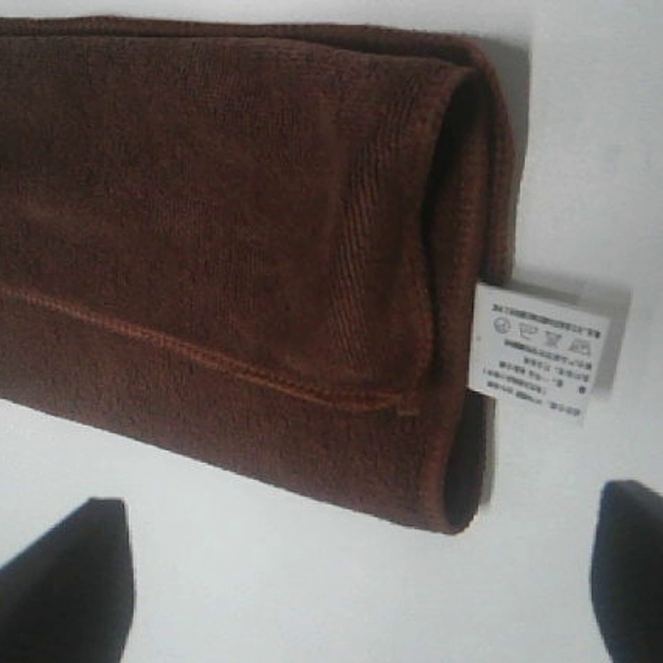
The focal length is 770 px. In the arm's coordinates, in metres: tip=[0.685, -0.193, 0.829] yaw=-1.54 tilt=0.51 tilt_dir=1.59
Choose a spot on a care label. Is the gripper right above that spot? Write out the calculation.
Care label: at (547, 340)
Where the gripper would land: (497, 386)
Offset right in the image ~ 0.010 m
Offset up in the image ~ 0.014 m
Image right, in the arm's axes = (cos(yaw), sin(yaw)) = (cos(-1.54), sin(-1.54)) = (0.031, -1.000)
Image up, in the arm's axes = (-sin(yaw), cos(yaw)) = (1.000, 0.031)
Move = offset right * image right + offset up * image up = 0.010 * (0.031, -1.000) + 0.014 * (1.000, 0.031) = (0.014, -0.010) m
Goal = tip + move = (0.685, -0.193) + (0.014, -0.010) = (0.699, -0.203) m
Length of the move = sqrt(0.014**2 + (-0.010)**2) = 0.017 m
Lined up (within 0.02 m)? 0.017 < 0.02, so yes
